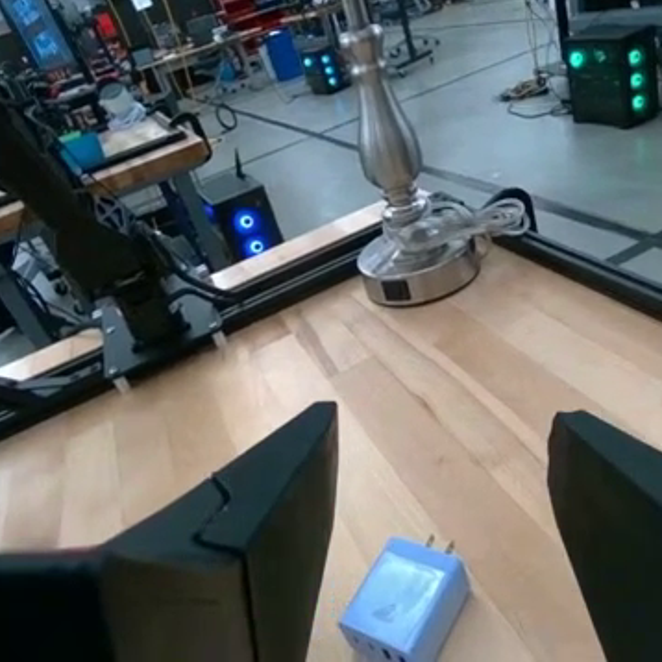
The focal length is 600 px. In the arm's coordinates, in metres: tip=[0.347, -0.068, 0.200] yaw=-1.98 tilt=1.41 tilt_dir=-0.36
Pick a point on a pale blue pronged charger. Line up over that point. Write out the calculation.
Pale blue pronged charger: pixel (404, 598)
Spot straight below the gripper: below the image
Error right in the image ≈ -0.058 m
Error up in the image ≈ 0.104 m
Image right, in the arm's axes = (cos(yaw), sin(yaw)) = (cos(-1.98), sin(-1.98)) = (-0.398, -0.917)
Image up, in the arm's axes = (-sin(yaw), cos(yaw)) = (0.917, -0.398)
Move = error right × image right + error up × image up = -0.058 × (-0.398, -0.917) + 0.104 × (0.917, -0.398) = (0.118, 0.012) m
Goal = tip + move = (0.347, -0.068) + (0.118, 0.012) = (0.465, -0.056) m
Distance to move = √(0.118² + 0.012²) = 0.119 m
Lined up already (within 0.02 m)? 0.119 ≥ 0.02, so no
